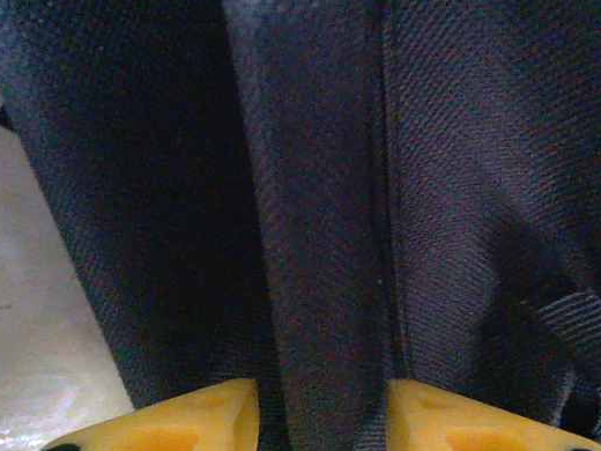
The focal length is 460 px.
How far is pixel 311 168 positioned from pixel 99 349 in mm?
68

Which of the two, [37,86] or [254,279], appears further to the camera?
[254,279]

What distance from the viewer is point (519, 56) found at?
0.254ft

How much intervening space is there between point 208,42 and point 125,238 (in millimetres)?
36

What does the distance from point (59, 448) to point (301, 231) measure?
4.6cm

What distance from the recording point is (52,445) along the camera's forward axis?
0.215 ft

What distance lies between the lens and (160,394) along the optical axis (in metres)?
0.09

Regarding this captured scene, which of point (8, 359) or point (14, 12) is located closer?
point (14, 12)

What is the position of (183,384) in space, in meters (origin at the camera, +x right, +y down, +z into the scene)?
(-0.024, 0.032, 0.093)

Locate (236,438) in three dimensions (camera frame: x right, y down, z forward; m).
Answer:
(-0.011, 0.035, 0.075)

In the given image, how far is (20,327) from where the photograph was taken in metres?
0.09

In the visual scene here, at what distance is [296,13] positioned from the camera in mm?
57

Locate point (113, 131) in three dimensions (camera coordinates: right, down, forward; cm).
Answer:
(-3.0, -1.5, 7.4)

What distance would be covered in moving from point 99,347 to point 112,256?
0.03 m

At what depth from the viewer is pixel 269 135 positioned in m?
0.06

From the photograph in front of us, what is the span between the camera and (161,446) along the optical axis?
72 mm

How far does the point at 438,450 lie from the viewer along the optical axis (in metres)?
0.06

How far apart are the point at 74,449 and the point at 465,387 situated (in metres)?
0.09

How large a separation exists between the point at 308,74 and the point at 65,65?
1.44 inches

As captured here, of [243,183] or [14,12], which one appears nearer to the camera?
[14,12]

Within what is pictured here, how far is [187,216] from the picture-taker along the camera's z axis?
3.28 inches
